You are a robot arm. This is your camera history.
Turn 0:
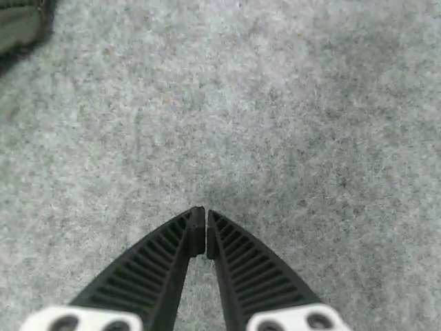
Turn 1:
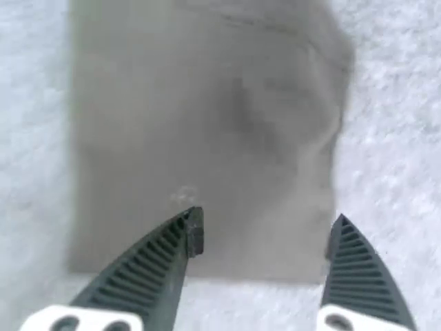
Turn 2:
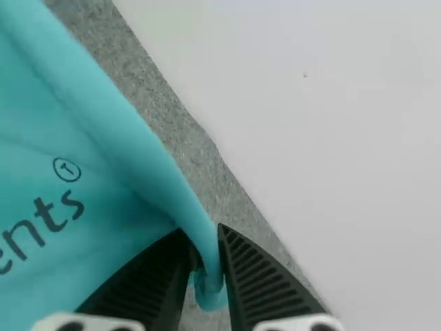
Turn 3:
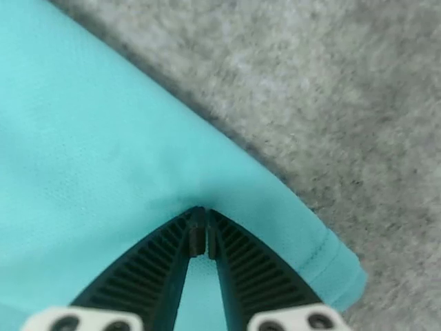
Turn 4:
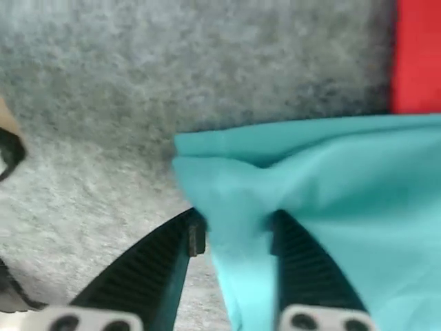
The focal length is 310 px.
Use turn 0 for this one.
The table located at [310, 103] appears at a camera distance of 5.7 inches.
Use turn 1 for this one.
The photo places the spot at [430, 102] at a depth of 8.5 inches.
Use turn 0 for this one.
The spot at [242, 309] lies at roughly 3.0 inches from the camera.
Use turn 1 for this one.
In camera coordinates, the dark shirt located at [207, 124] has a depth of 7.4 inches.
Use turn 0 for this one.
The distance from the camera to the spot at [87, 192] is 5.5 inches.
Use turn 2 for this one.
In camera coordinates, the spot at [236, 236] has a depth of 4.5 inches.
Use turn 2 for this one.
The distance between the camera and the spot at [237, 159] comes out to 14.8 inches.
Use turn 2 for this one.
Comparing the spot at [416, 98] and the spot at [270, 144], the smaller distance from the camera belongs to the spot at [416, 98].
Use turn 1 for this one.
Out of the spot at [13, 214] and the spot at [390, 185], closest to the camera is the spot at [13, 214].
